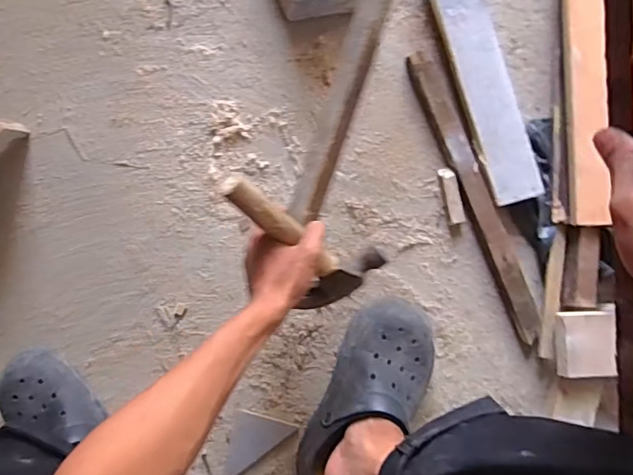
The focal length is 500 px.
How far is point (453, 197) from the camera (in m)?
0.691
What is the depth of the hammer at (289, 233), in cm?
53.6
